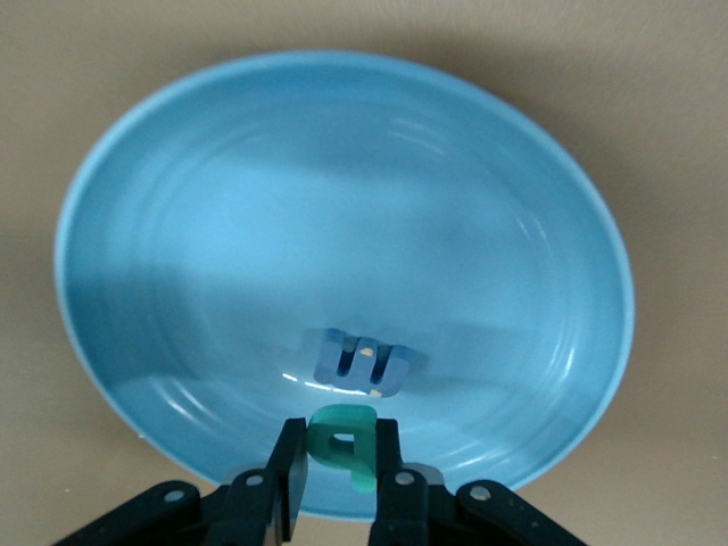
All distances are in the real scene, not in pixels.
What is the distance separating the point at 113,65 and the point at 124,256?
63 millimetres

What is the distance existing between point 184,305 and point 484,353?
0.399 feet

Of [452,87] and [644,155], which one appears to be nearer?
[452,87]

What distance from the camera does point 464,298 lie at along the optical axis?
166 mm

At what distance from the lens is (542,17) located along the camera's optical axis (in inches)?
4.88

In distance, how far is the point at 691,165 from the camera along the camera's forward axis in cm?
14.0

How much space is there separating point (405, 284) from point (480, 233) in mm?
33

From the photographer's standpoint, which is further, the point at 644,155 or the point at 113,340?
the point at 113,340

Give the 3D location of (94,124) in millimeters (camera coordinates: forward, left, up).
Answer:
(150, 93, 53)

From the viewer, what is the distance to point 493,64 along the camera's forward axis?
131 millimetres

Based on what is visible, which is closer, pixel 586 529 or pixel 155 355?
pixel 155 355

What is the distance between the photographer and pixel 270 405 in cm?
20.1

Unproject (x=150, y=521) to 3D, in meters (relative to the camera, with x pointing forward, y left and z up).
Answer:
(0.099, 0.049, -0.055)

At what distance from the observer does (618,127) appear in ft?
0.45

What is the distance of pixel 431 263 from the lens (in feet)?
0.53

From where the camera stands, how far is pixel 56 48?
139mm

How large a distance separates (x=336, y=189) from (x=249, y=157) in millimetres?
30
